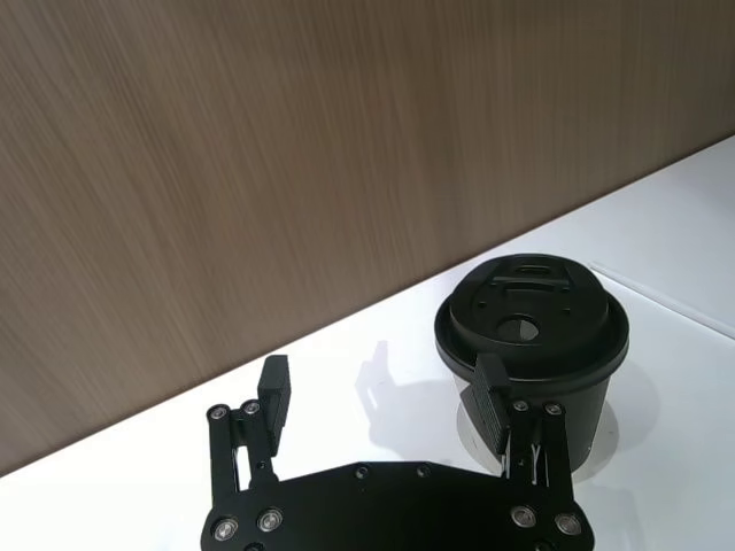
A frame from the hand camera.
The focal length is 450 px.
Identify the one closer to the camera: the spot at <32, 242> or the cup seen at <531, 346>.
The cup seen at <531, 346>
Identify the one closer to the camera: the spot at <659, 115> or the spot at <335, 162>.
The spot at <335, 162>
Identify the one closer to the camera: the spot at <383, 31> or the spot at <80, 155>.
The spot at <80, 155>
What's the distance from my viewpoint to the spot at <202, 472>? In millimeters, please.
306 mm
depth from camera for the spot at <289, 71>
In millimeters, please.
325 mm
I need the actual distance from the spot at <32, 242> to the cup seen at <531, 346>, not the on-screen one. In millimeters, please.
309 mm
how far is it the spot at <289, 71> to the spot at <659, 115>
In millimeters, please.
446 mm
